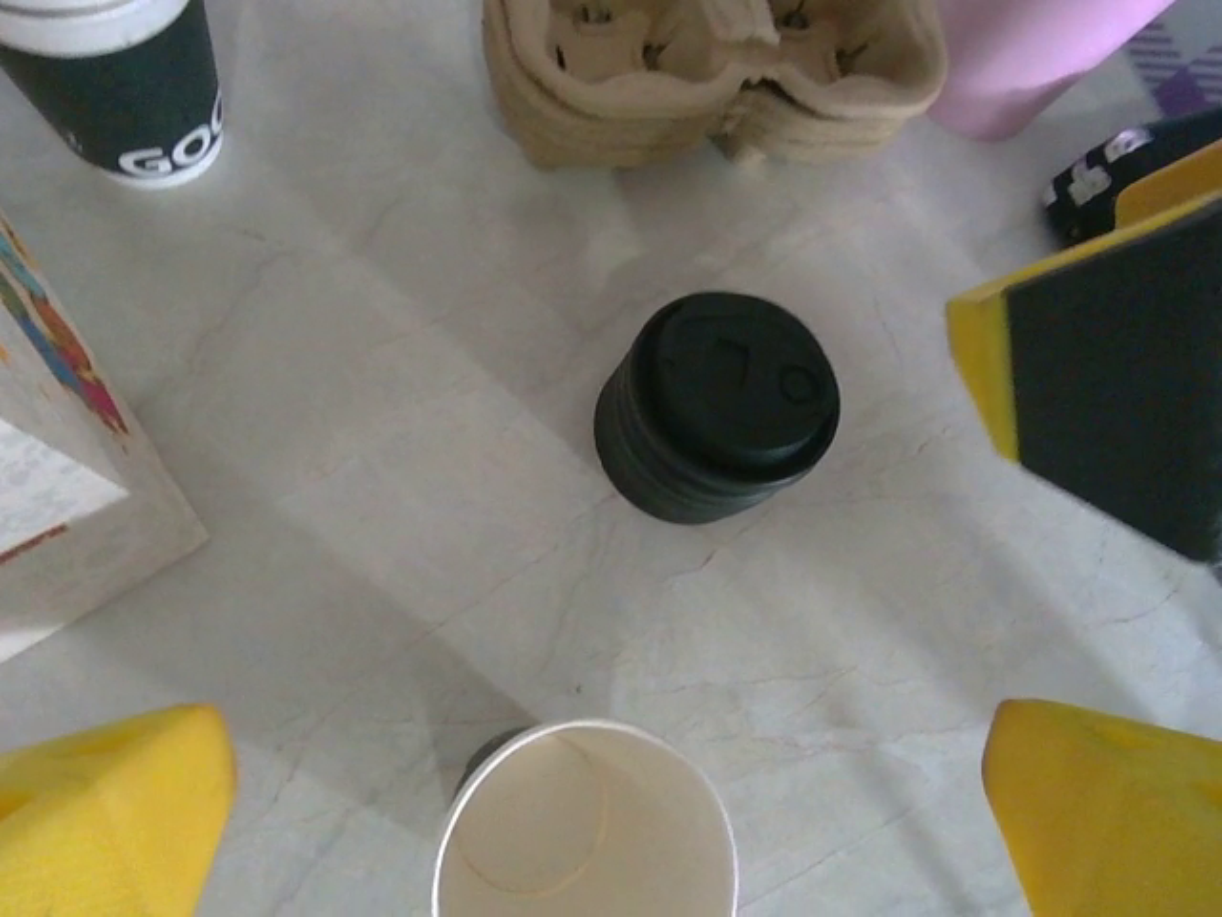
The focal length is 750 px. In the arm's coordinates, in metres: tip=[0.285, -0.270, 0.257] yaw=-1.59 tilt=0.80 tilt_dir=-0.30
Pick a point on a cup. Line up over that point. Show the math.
Cup: pixel (587, 820)
Spot straight below the gripper: (444, 710)
Offset right in the picture: about 0.059 m
Offset up in the picture: about -0.044 m
Picture right, in the arm's axes = (cos(yaw), sin(yaw)) = (cos(-1.59), sin(-1.59)) = (-0.019, -1.000)
Picture up, in the arm's axes = (-sin(yaw), cos(yaw)) = (1.000, -0.019)
Move = offset right * picture right + offset up * picture up = 0.059 * (-0.019, -1.000) + (-0.044) * (1.000, -0.019) = (-0.045, -0.058) m
Goal = tip + move = (0.285, -0.270) + (-0.045, -0.058) = (0.240, -0.328) m
Length of the move = sqrt((-0.045)^2 + (-0.058)^2) = 0.073 m
Lined up before moving (within 0.02 m)? 0.073 >= 0.02, so no
